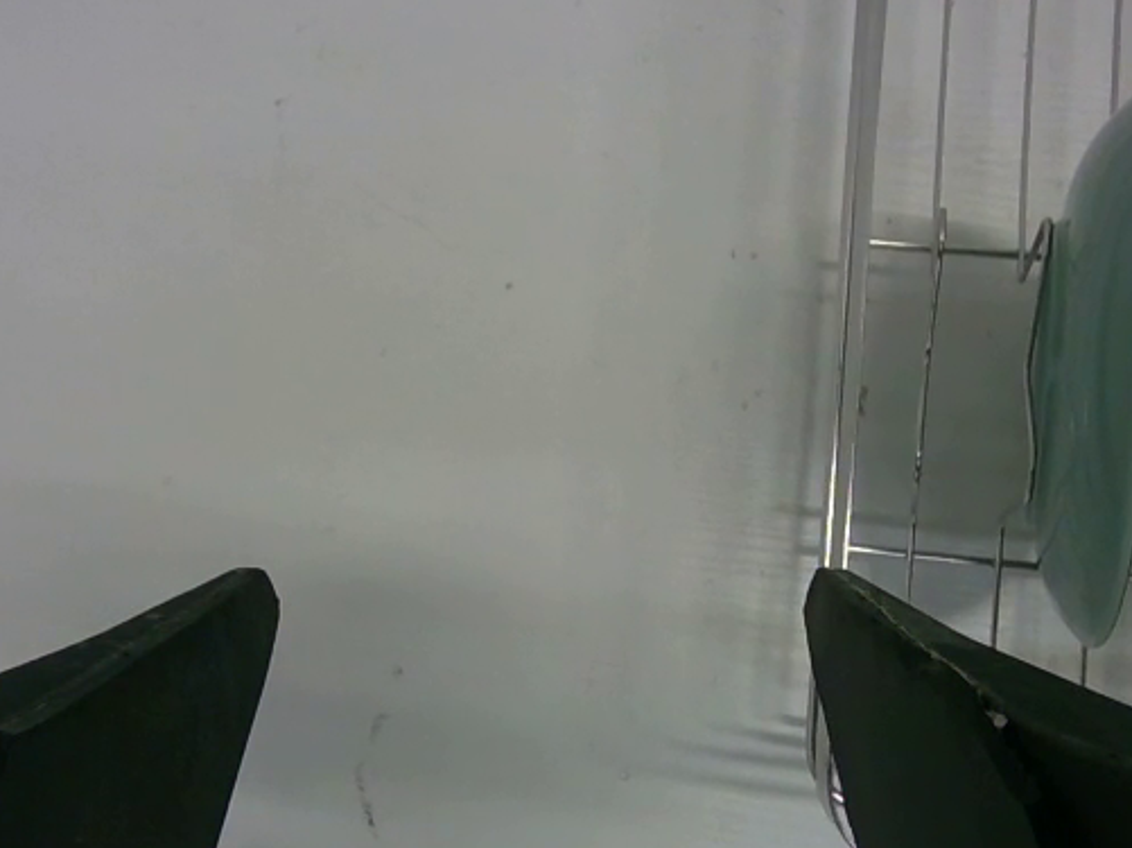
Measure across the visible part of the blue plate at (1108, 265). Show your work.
Real size: about 12.5 cm
Opposite edges: (1068, 625), (1121, 108)
Apparent size = sqrt((1121 - 1068)^2 + (625 - 108)^2) = 520 px
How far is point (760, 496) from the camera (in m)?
0.327
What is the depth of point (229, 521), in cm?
34.3
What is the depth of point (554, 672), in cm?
32.8
